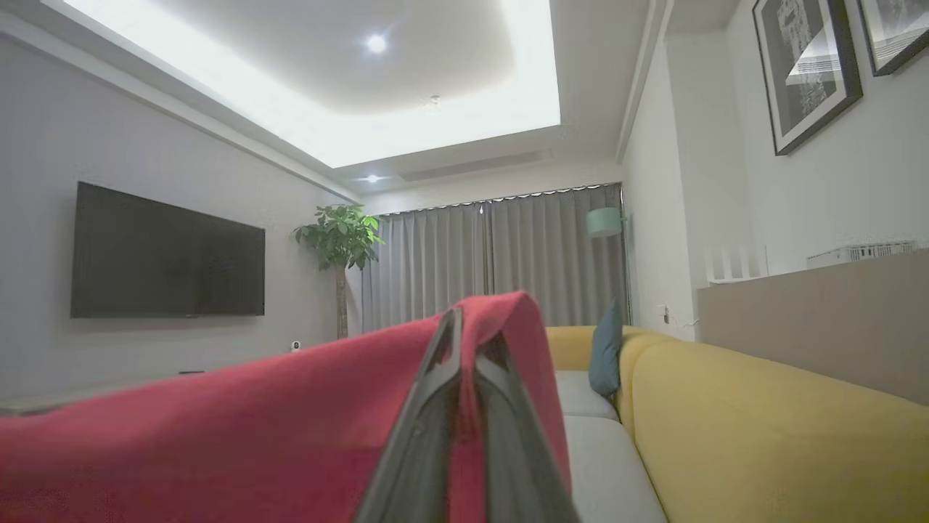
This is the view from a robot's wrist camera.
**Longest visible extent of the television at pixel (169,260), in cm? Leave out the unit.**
116.9

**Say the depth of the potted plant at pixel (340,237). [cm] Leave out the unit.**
349.7

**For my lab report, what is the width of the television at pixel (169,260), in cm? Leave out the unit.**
72.0

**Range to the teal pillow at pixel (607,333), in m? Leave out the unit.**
1.864

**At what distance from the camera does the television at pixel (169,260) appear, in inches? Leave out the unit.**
87.3

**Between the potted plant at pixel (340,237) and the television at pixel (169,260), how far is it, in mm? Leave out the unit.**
1472

